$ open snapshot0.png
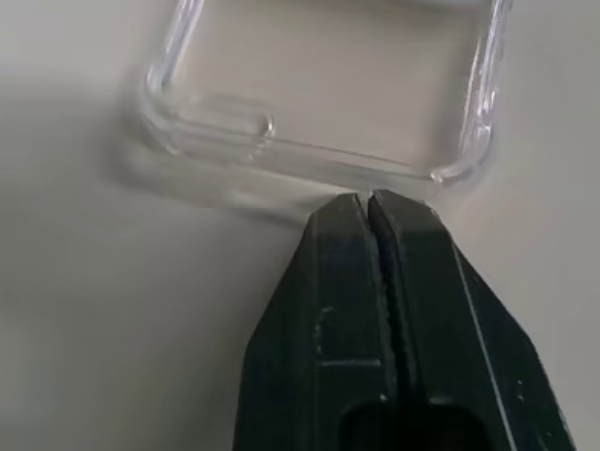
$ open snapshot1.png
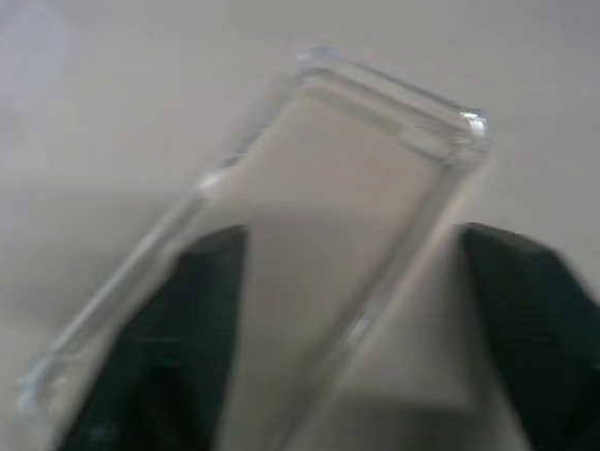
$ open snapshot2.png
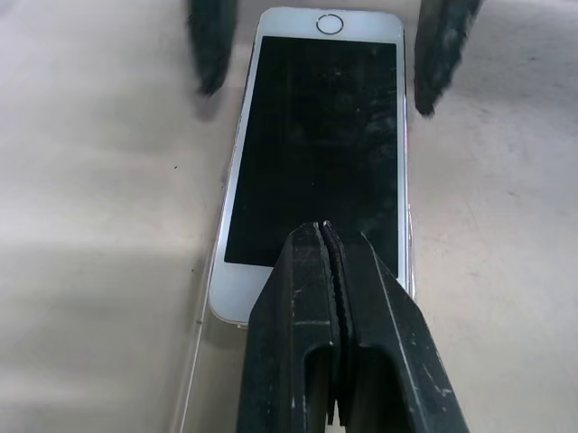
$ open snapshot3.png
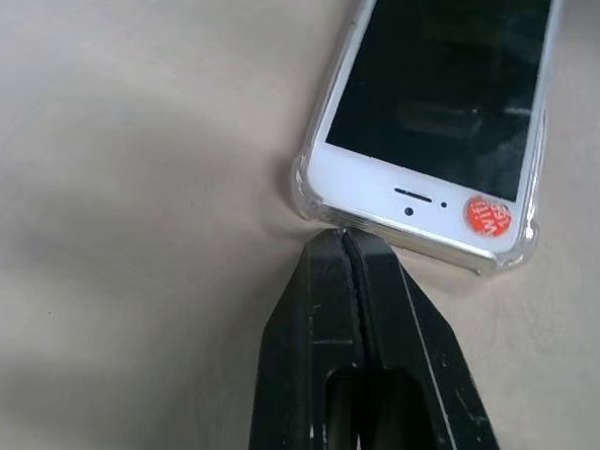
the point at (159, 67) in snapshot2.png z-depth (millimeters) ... 147
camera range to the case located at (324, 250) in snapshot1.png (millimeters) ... 101
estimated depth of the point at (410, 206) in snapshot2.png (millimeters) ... 120
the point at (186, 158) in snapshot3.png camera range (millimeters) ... 106
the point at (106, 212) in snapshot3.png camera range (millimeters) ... 100
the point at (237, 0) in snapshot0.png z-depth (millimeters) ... 108
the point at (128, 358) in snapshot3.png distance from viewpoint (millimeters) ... 88
